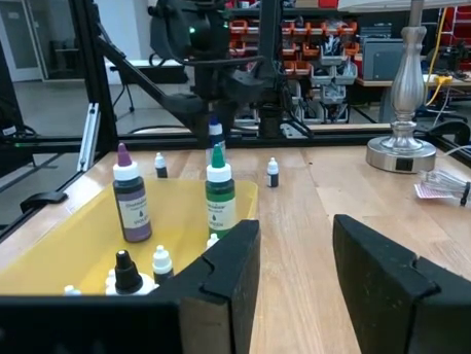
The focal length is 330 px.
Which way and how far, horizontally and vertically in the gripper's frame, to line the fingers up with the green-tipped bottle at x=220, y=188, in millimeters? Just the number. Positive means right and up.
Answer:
[-60, -92]
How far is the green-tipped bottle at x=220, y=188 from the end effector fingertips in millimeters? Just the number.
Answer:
263
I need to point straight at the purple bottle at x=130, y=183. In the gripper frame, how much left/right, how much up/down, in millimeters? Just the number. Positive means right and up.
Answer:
[-164, -91]
